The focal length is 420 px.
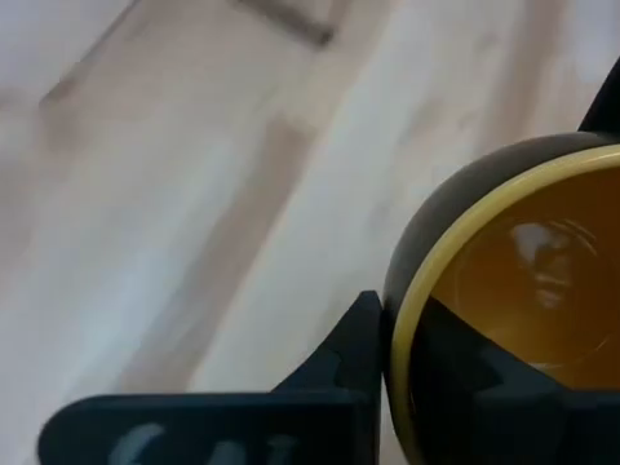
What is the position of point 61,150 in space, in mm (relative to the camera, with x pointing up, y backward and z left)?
(41, -222, 124)

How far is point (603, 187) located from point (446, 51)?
0.237 m

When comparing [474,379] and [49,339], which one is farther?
[49,339]

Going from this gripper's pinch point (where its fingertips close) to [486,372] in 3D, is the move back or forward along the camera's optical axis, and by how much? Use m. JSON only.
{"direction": "back", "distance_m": 0.047}

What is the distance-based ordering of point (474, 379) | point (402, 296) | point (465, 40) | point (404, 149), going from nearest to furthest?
1. point (474, 379)
2. point (402, 296)
3. point (404, 149)
4. point (465, 40)

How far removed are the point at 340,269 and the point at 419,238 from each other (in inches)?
5.91

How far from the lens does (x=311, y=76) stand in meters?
0.268

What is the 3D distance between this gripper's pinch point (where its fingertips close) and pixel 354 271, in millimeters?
127

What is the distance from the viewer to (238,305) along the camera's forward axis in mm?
216

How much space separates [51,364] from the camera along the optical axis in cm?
19.3

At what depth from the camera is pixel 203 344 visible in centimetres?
20.8

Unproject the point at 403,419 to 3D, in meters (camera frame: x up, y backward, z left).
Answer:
(-0.037, -0.080, -0.018)

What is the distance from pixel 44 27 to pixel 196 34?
0.255ft

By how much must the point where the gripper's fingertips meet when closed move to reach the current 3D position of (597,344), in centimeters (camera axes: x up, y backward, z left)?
(-1.4, -1.2, -6.7)

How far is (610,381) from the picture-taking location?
116 millimetres

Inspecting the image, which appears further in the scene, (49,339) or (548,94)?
(548,94)

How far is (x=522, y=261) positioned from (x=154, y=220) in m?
0.175

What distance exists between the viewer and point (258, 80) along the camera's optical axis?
0.850 feet

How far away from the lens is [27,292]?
20.0 centimetres

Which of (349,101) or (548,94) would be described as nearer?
(349,101)

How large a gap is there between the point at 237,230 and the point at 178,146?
5.6cm

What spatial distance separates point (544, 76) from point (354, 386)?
0.349 meters

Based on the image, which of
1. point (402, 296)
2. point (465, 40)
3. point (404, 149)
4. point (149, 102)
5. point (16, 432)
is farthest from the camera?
point (465, 40)

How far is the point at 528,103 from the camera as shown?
304 millimetres

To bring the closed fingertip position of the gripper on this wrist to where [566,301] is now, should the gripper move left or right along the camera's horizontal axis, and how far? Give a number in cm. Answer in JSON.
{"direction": "right", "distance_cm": 5.7}

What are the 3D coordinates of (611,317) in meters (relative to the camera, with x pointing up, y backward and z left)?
(-0.026, -0.118, -0.092)

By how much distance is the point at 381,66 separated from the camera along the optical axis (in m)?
0.283
